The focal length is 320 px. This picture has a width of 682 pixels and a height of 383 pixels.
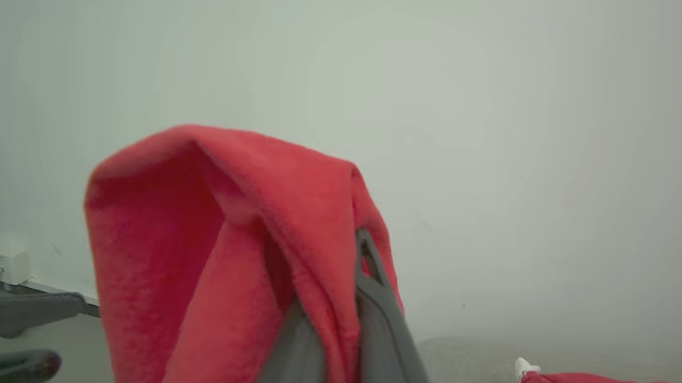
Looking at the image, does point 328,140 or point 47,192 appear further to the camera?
point 47,192

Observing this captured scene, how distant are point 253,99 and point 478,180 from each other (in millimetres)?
468

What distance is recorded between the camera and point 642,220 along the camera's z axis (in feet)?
1.829

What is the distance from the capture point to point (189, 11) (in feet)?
2.038

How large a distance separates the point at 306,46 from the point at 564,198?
56.4 cm

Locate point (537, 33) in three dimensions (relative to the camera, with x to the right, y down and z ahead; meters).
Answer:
(0.334, -0.270, 0.530)

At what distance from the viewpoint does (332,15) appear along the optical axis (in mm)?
582

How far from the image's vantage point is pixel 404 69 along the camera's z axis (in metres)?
0.580

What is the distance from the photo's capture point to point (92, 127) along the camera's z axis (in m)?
0.703

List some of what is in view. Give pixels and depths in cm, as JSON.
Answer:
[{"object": "wall socket", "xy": [9, 262], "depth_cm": 77.6}]

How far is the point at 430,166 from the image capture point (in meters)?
0.606

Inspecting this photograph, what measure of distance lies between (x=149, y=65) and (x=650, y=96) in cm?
94.3

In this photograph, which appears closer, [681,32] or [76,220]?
[681,32]

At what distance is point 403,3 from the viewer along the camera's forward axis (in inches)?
22.01

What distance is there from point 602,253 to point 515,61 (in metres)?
0.413

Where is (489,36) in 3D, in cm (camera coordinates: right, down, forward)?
(25.5, -26.8, 54.5)

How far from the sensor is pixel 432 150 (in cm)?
59.9
